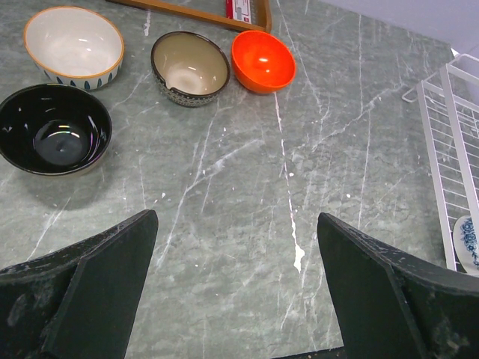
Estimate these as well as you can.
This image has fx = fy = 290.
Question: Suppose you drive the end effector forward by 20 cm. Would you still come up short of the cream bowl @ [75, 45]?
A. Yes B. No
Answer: A

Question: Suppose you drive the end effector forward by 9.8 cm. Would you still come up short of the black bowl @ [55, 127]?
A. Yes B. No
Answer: A

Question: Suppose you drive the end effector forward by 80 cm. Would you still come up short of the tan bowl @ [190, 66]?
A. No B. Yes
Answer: A

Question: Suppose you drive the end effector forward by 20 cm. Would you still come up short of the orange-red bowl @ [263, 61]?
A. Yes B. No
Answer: A

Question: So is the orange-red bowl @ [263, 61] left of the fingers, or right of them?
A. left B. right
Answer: B

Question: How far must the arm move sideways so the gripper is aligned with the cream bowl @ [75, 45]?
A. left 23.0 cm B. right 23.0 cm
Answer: A

